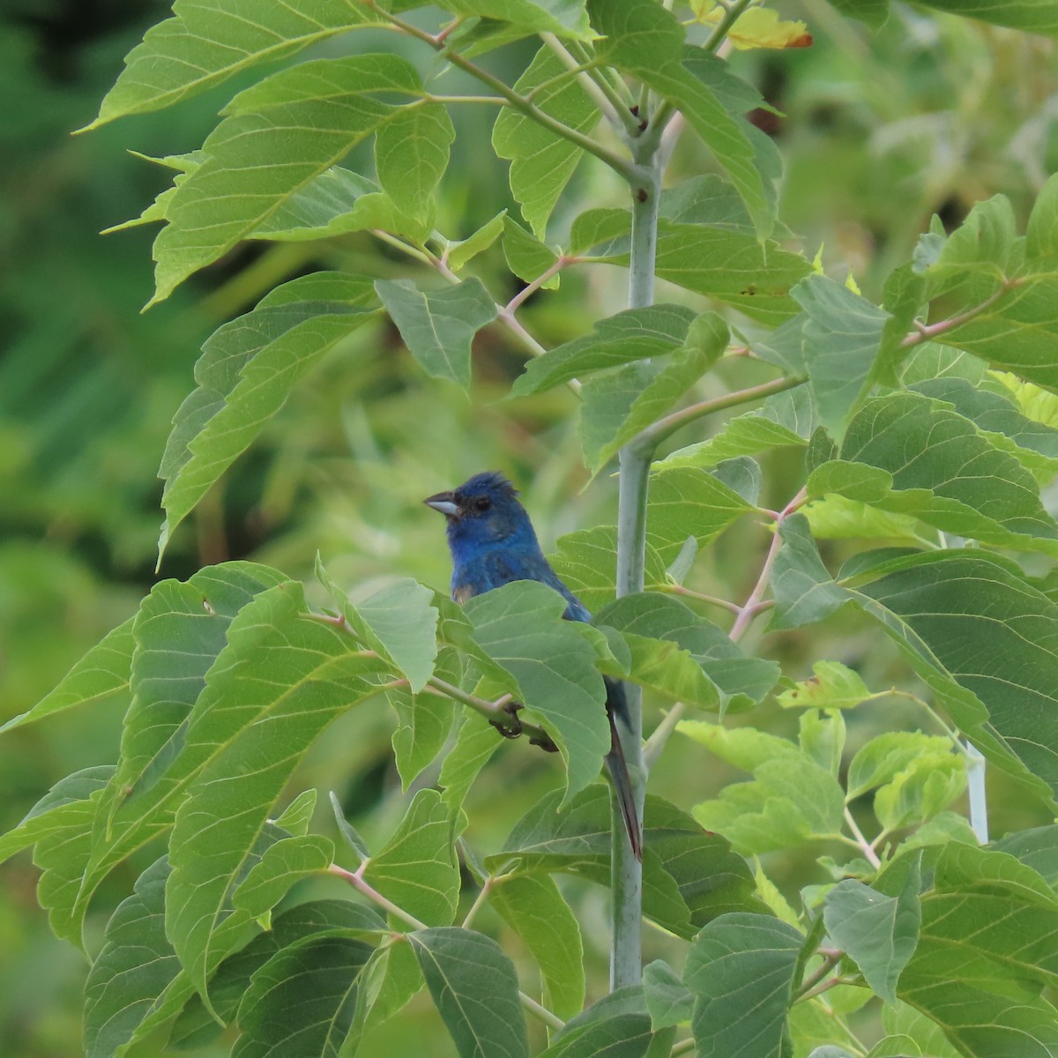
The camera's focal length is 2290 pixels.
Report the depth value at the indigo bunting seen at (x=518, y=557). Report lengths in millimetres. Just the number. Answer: 665
